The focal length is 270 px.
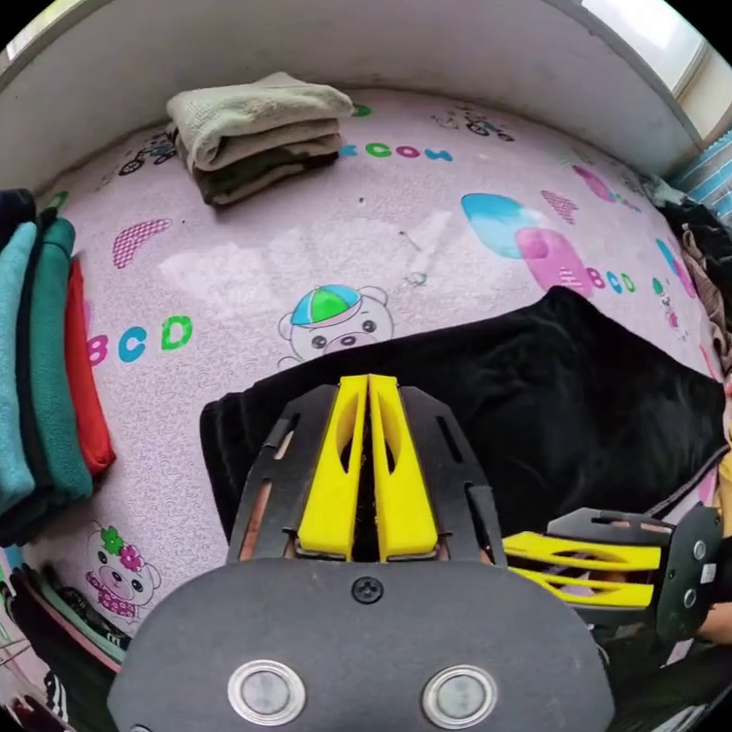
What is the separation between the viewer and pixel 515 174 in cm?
40.0

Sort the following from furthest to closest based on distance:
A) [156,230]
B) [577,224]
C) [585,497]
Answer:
1. [577,224]
2. [156,230]
3. [585,497]

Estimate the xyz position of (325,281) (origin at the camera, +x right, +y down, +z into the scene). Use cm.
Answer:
(-4.2, -9.0, 28.0)

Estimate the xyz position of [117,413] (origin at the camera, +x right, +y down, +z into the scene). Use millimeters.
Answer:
(-262, 46, 213)

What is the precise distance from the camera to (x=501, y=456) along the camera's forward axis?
0.225 metres

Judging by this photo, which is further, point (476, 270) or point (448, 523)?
point (476, 270)

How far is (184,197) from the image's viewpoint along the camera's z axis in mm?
307

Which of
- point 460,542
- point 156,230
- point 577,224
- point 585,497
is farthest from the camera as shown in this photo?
point 577,224

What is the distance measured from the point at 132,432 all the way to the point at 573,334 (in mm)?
508

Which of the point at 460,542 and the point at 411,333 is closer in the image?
the point at 460,542

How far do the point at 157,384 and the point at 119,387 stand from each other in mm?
54

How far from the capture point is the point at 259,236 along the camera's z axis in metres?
0.291

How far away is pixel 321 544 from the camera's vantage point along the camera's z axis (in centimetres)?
5.8

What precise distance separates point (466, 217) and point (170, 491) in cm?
47.5

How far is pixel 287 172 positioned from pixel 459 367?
0.336 m

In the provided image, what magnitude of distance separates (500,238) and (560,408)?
23.7 cm

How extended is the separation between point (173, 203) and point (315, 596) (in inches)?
18.67

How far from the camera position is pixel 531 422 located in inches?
9.50

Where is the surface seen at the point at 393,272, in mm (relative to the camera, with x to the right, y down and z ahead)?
(30, -103, 292)

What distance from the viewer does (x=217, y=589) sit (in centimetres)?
4.1

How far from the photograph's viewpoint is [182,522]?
0.191 metres

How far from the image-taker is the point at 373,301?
27.8 centimetres

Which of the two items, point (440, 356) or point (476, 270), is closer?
point (440, 356)
